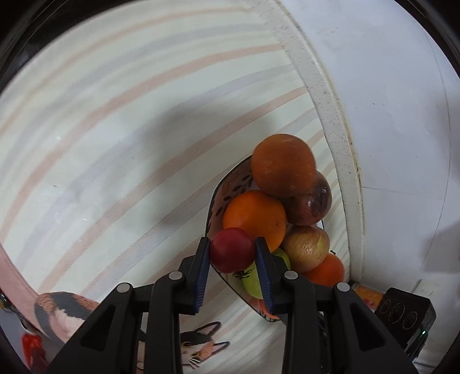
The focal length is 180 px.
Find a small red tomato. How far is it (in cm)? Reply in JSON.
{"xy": [232, 251], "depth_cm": 11.0}
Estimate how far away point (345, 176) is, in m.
0.29
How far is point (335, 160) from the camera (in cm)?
28.3
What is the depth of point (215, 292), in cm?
19.7
